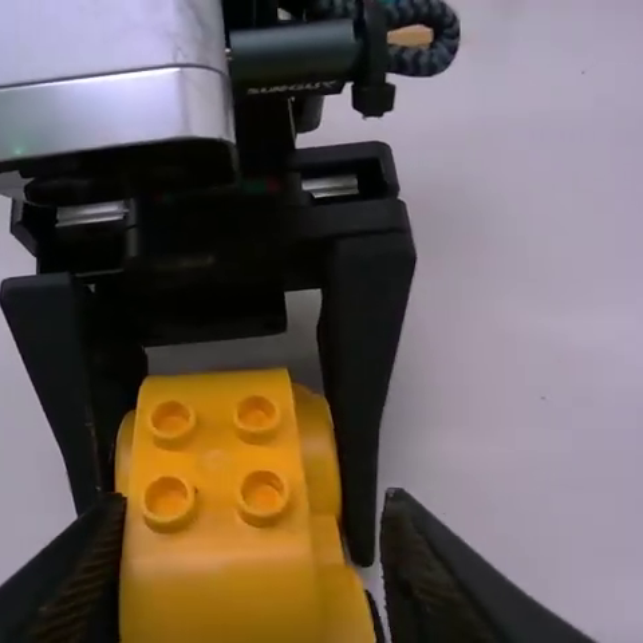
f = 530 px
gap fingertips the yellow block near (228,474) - 10 mm.
